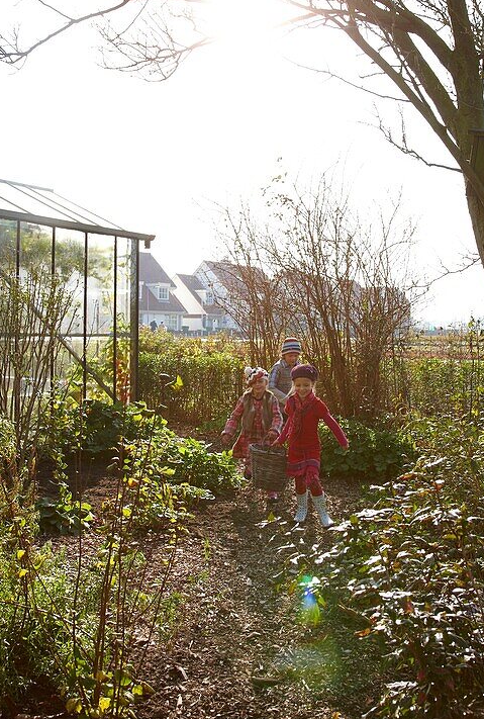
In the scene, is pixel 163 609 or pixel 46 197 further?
pixel 46 197

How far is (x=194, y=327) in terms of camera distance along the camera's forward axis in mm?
49421

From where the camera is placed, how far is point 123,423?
28.9ft

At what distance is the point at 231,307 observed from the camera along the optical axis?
38.1 feet

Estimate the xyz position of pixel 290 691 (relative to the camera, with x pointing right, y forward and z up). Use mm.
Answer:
(223, 3533, -1489)

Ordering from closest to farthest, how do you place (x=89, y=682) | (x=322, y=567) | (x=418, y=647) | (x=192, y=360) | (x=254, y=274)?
(x=418, y=647)
(x=89, y=682)
(x=322, y=567)
(x=254, y=274)
(x=192, y=360)

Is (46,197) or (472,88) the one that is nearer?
(472,88)

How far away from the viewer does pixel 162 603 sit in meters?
3.37

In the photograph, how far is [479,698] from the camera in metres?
2.28

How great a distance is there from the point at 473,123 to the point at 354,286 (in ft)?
21.7

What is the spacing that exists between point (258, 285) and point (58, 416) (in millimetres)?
3752

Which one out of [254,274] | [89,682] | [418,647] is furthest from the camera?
[254,274]

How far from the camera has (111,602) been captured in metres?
3.35

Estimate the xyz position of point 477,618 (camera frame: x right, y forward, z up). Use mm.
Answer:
(704, 2293, -767)

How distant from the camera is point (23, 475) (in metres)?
5.48

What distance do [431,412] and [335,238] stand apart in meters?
2.85

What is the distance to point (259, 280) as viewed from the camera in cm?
1084

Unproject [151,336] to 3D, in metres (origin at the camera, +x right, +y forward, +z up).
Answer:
(-1.78, 14.84, 0.47)

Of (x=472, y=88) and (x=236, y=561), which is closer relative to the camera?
(x=472, y=88)

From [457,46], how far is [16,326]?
4106 millimetres

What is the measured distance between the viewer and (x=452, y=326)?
912 centimetres

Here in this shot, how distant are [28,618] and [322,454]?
18.9ft

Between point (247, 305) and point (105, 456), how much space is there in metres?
3.50
